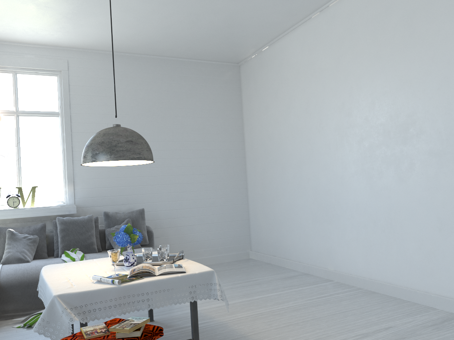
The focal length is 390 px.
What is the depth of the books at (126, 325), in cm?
218.3
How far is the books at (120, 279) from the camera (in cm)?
281.9
